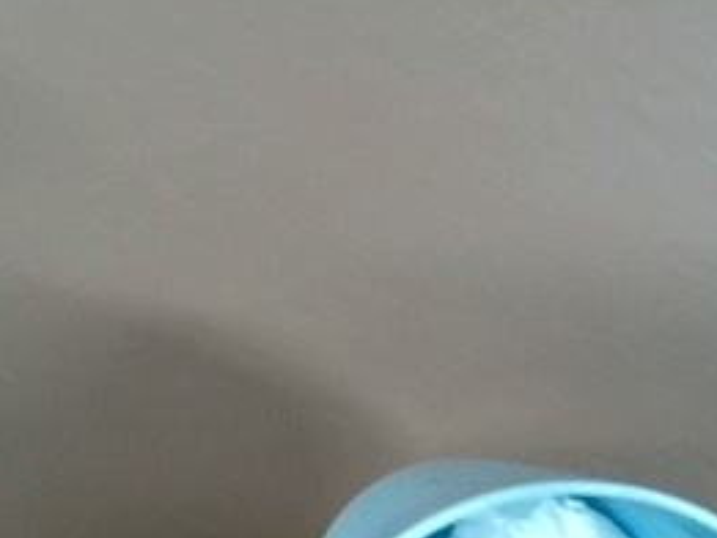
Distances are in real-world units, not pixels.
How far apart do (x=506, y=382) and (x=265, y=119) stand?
83 mm

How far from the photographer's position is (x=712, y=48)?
0.803 feet

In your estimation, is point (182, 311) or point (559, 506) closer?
point (559, 506)

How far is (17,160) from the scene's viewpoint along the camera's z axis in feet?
0.777

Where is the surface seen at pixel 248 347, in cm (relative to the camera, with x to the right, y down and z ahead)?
(-2.6, 1.8, 24.7)

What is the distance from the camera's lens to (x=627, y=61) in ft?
0.799

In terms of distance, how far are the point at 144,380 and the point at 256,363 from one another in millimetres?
26

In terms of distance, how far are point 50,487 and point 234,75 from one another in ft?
0.344

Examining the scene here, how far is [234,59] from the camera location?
0.237 meters

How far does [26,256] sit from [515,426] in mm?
120

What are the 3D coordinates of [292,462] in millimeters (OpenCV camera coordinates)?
(-16, 46, 252)

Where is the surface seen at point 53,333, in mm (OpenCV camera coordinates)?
(-70, 15, 243)

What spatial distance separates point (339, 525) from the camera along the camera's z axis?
222 millimetres

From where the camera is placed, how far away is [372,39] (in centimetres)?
23.9

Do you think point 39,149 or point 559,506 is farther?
point 39,149

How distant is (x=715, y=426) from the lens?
25.8cm

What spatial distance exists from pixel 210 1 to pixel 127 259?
0.196ft

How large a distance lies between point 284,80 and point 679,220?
9.7cm

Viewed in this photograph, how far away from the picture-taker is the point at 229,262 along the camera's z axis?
0.244 meters

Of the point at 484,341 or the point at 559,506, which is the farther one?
the point at 484,341

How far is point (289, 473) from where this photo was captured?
0.826ft
